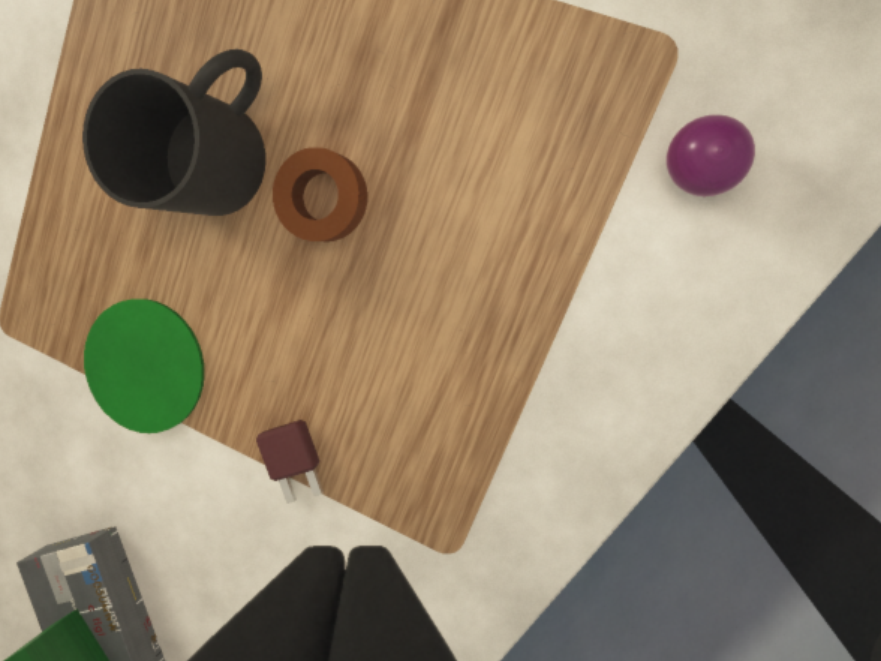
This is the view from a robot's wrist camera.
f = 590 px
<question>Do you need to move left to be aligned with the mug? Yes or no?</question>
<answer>yes</answer>
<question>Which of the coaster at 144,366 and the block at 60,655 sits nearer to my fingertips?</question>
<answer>the coaster</answer>
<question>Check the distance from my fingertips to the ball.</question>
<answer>~288 mm</answer>
